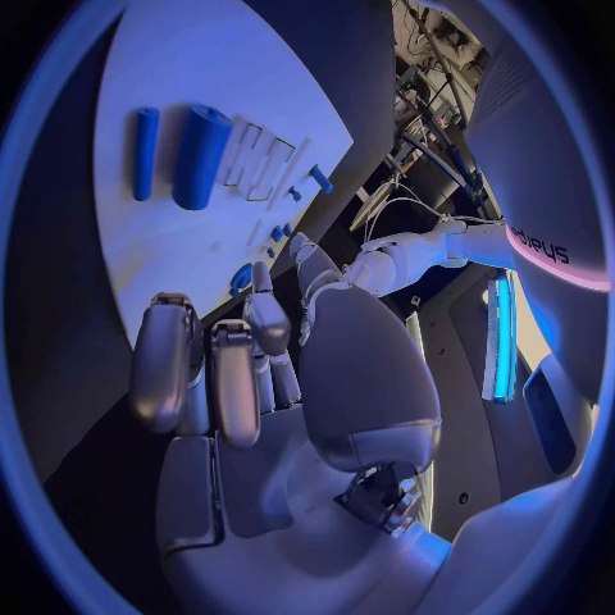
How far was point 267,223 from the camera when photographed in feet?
0.951

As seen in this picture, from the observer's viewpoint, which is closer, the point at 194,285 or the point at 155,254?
the point at 155,254

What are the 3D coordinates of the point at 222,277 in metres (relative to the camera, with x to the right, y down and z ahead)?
(-0.151, -0.043, 0.301)

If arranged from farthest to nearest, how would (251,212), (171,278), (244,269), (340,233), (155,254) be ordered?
(340,233)
(244,269)
(251,212)
(171,278)
(155,254)

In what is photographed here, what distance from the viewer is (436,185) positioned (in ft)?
3.454

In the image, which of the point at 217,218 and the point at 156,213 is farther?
the point at 217,218

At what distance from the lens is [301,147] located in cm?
19.9

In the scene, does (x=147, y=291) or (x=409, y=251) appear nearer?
(x=147, y=291)

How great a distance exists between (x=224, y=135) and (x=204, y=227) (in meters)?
0.111

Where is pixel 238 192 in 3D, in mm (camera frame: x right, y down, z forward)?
(-77, -109, 182)

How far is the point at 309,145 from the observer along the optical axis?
20.6 centimetres

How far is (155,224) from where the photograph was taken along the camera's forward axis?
114 millimetres

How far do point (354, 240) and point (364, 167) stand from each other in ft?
6.734

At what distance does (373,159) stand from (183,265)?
0.606 m

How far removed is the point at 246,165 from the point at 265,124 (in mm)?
40

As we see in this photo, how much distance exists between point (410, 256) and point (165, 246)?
44.1 cm

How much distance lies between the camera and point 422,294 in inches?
107.04

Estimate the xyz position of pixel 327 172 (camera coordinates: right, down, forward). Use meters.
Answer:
(0.052, -0.223, 0.315)

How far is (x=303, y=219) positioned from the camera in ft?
1.417

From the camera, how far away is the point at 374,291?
13.16 inches

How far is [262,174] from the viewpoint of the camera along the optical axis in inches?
6.51

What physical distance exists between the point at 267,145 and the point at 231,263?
193 millimetres

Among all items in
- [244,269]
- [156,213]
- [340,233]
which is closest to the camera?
[156,213]
